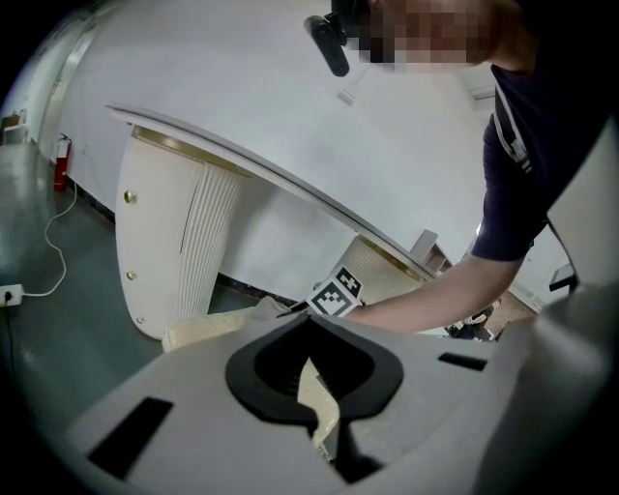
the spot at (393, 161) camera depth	702 millimeters
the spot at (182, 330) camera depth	207 millimeters
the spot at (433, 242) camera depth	811 millimeters
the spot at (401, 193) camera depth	784 millimeters
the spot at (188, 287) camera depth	361 millimeters
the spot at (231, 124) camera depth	517 millimeters
